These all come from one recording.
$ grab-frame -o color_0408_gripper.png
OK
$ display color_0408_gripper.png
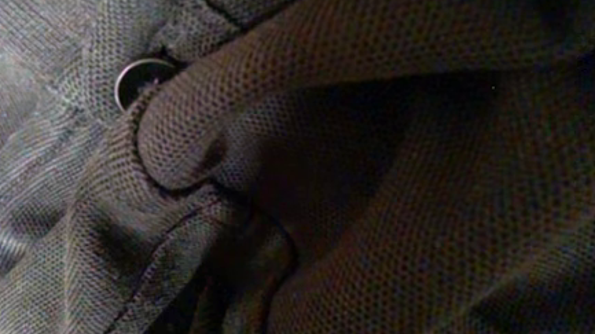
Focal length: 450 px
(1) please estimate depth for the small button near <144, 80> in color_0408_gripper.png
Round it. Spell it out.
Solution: Nine centimetres.
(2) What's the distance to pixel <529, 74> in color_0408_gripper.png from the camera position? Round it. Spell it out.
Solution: Seven centimetres.
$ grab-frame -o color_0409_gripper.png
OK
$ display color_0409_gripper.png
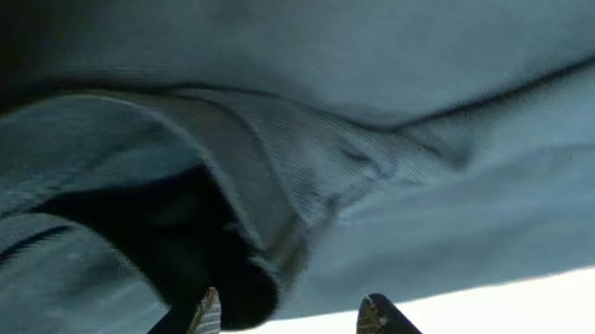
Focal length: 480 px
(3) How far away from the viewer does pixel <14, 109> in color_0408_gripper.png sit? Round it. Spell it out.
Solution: Ten centimetres.
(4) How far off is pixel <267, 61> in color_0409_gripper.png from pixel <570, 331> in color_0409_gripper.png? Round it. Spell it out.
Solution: Thirty-one centimetres.
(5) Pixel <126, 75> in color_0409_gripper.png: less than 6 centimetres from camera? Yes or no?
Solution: No.
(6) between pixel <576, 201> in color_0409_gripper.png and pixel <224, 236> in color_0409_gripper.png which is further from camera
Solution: Pixel <576, 201> in color_0409_gripper.png.
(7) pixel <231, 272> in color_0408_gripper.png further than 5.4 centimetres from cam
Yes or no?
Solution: Yes.
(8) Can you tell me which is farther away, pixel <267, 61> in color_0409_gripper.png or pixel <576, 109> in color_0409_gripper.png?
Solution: Pixel <576, 109> in color_0409_gripper.png.
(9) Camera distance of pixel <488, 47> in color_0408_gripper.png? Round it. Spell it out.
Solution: Six centimetres.
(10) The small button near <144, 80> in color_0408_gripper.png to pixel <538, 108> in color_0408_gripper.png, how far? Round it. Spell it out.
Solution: Seven centimetres.
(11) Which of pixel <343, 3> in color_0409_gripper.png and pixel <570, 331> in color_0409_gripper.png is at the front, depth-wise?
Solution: Pixel <343, 3> in color_0409_gripper.png.
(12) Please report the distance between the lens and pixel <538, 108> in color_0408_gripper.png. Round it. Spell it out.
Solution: Seven centimetres.
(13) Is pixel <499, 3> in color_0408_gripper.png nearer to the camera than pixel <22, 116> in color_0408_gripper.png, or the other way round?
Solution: Pixel <499, 3> in color_0408_gripper.png.
